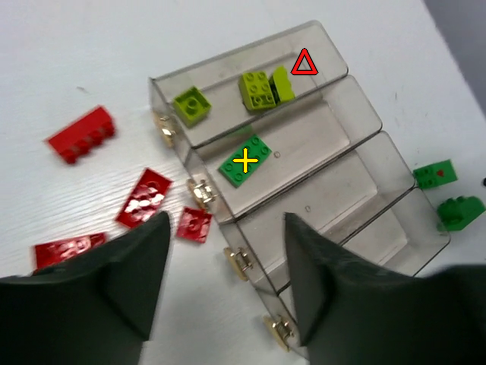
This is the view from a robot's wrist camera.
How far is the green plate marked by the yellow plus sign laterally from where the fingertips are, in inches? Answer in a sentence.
The left/right gap between the gripper fingers and the green plate marked by the yellow plus sign measures 0.5 inches to the right.
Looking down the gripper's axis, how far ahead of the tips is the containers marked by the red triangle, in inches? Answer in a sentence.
Along the tool axis, the containers marked by the red triangle sits beyond the tool tip by 12.5 inches.
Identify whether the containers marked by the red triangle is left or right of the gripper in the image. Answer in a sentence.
With respect to the fingers, the containers marked by the red triangle is located on the right.
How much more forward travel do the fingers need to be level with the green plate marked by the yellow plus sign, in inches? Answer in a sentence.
Along where the gripper points, the separation between its tips and the green plate marked by the yellow plus sign is 6.5 inches.
